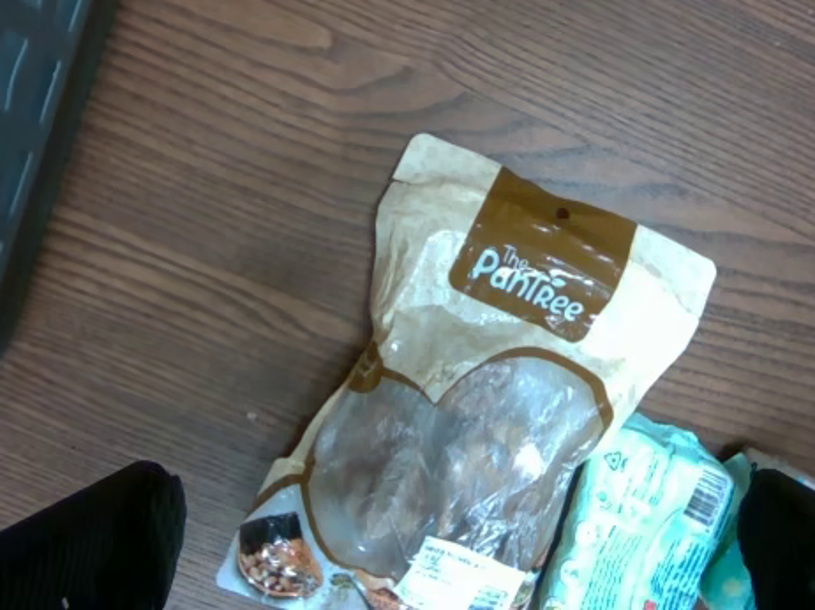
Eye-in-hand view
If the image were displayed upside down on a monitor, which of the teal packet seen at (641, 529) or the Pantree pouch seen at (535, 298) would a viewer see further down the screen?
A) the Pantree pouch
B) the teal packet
A) the Pantree pouch
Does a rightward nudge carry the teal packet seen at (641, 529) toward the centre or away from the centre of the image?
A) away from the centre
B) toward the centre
A) away from the centre
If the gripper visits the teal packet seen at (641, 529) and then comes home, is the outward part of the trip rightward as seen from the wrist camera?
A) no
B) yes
B) yes
